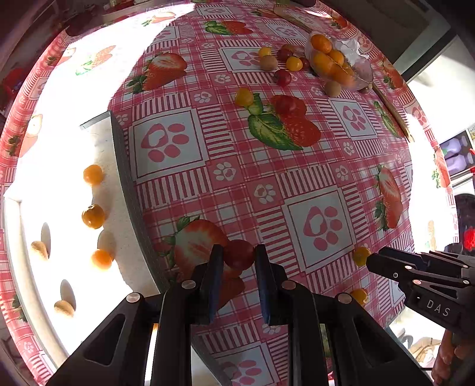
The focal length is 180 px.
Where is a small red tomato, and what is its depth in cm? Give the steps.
Location: (238, 254)
Edge pixels: (239, 239), (239, 270)
Size in pixels = 270 − 239 = 31 px
True size ≈ 2.1 cm
Depth = focal length × true size ÷ size in pixels = 180 × 2.1 ÷ 31 = 12.2 cm
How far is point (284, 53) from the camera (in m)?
0.197
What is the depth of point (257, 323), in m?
0.138
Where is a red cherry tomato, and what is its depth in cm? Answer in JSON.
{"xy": [286, 105], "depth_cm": 17.1}
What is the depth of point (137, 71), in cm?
17.3
